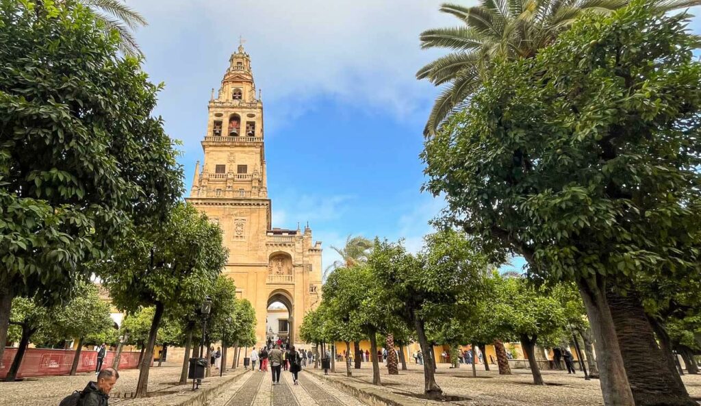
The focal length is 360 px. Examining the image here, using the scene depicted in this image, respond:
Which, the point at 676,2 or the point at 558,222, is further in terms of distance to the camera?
the point at 676,2

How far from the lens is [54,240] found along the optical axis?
14.5 feet

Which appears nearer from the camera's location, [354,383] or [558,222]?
[558,222]

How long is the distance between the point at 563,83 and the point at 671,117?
1.69m

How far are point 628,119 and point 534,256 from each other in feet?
8.78

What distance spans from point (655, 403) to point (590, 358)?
47.6 feet

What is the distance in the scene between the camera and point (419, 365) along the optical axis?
40094 mm

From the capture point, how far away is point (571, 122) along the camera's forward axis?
19.3ft

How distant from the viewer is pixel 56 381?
17406 millimetres

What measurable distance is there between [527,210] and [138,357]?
1628 inches

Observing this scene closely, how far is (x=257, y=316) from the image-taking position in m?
42.6

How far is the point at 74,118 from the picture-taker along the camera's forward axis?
5.13 meters

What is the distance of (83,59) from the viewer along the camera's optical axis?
5.57 metres

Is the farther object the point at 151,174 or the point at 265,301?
the point at 265,301

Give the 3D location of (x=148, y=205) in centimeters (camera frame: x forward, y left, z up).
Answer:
(694, 383, -5)

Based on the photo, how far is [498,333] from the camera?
59.7ft

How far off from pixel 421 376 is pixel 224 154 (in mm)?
38895

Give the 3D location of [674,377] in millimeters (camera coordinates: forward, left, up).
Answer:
(7746, -6882, -3706)

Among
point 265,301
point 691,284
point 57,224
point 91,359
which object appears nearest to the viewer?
point 57,224

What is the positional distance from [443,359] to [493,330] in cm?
3682

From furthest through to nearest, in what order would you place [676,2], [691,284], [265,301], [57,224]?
[265,301]
[676,2]
[691,284]
[57,224]

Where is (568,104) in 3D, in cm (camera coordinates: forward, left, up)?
(659, -394, 178)

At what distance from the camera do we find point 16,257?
13.6 feet
